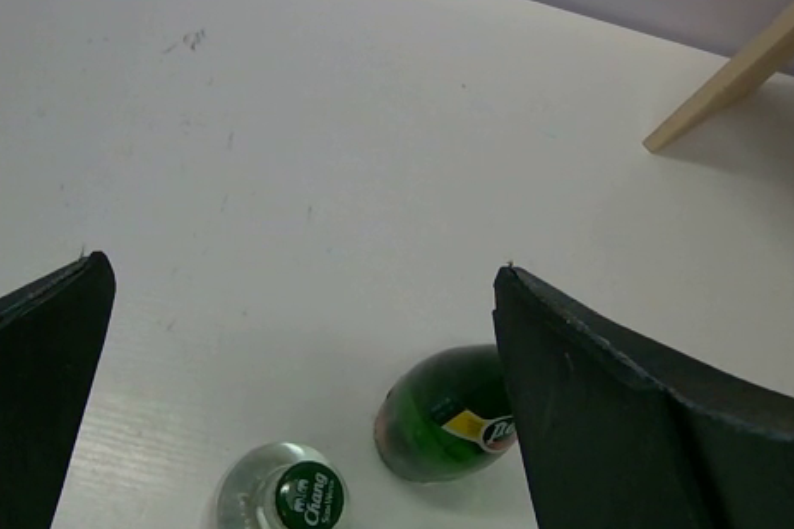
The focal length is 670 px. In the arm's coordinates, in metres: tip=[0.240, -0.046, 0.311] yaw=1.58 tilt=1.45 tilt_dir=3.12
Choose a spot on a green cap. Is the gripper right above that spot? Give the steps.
Green cap: pixel (308, 493)
Going straight down, the gripper lands at: (193, 490)
Error right in the image ≈ 0.033 m
Error up in the image ≈ -0.024 m
Image right, in the arm's axes = (cos(yaw), sin(yaw)) = (cos(1.58), sin(1.58)) = (-0.009, 1.000)
Image up, in the arm's axes = (-sin(yaw), cos(yaw)) = (-1.000, -0.009)
Move = error right × image right + error up × image up = 0.033 × (-0.009, 1.000) + (-0.024) × (-1.000, -0.009) = (0.024, 0.033) m
New position = tip + move = (0.240, -0.046) + (0.024, 0.033) = (0.264, -0.013) m
Length of the move = √(0.024² + 0.033²) = 0.041 m
Lined up (within 0.02 m)? 0.041 ≥ 0.02, so no
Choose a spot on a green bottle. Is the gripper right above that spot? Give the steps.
Green bottle: pixel (445, 416)
Going straight down, the gripper lands at: (193, 490)
Error right in the image ≈ 0.117 m
Error up in the image ≈ 0.025 m
Image right, in the arm's axes = (cos(yaw), sin(yaw)) = (cos(1.58), sin(1.58)) = (-0.009, 1.000)
Image up, in the arm's axes = (-sin(yaw), cos(yaw)) = (-1.000, -0.009)
Move = error right × image right + error up × image up = 0.117 × (-0.009, 1.000) + 0.025 × (-1.000, -0.009) = (-0.026, 0.117) m
New position = tip + move = (0.240, -0.046) + (-0.026, 0.117) = (0.214, 0.071) m
Length of the move = √((-0.026)² + 0.117²) = 0.120 m
Lined up (within 0.02 m)? 0.120 ≥ 0.02, so no
